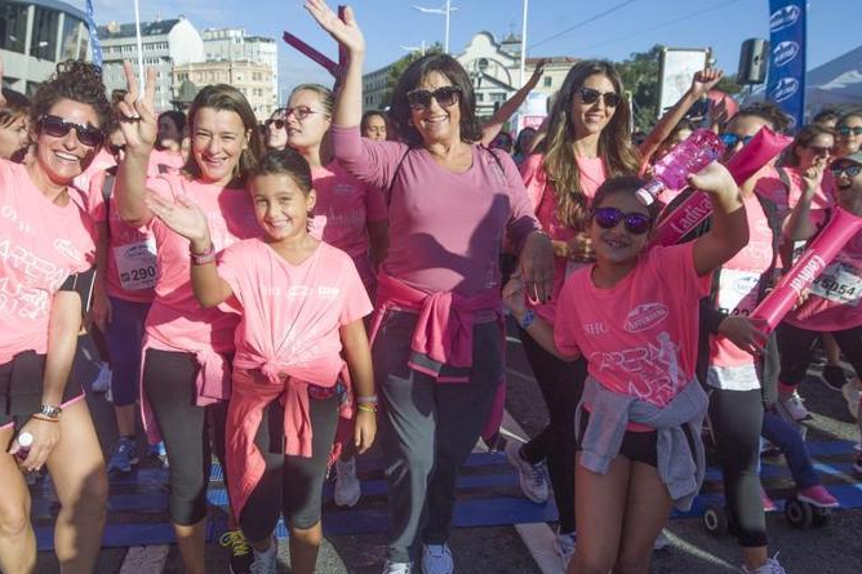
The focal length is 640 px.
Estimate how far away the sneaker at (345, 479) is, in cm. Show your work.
Edge pixels: (347, 459), (347, 507)
True size across the line of sight ≈ 26.2 cm
Size in pixels = 507 − 459 = 48 px
Distance from the camera = focal length × true size / size in pixels = 640 × 26.2 / 48 = 349.3 cm
